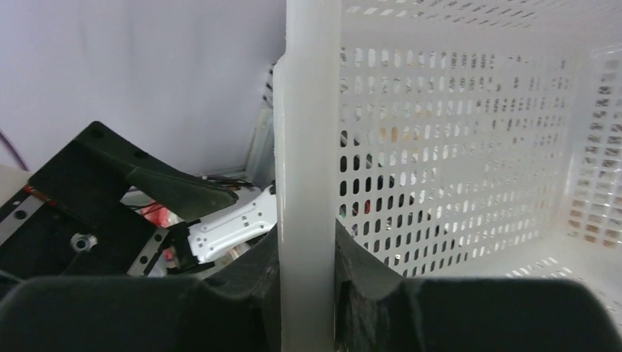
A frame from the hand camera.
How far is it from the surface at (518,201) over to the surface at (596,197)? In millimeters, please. about 80 millimetres
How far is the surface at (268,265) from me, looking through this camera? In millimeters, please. about 87 millimetres
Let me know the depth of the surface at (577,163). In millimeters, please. about 312 millimetres
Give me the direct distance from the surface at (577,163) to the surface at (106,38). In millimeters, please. about 604 millimetres
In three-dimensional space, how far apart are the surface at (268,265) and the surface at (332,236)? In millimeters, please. about 19 millimetres
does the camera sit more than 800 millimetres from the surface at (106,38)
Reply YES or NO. NO
